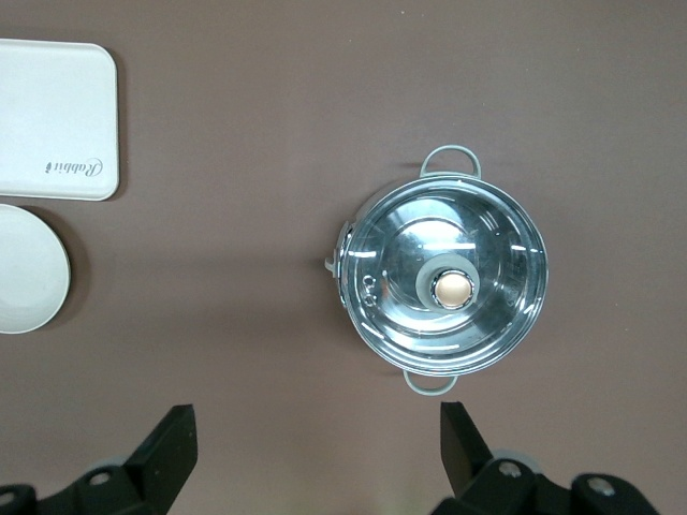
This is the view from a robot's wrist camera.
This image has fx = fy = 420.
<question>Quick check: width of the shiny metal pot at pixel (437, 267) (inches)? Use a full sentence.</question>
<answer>The real width of the shiny metal pot at pixel (437, 267) is roughly 9.5 inches.</answer>
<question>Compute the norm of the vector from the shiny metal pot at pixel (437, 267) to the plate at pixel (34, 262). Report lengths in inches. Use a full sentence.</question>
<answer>Taking depth into account, the shiny metal pot at pixel (437, 267) and the plate at pixel (34, 262) are 24.1 inches apart.</answer>
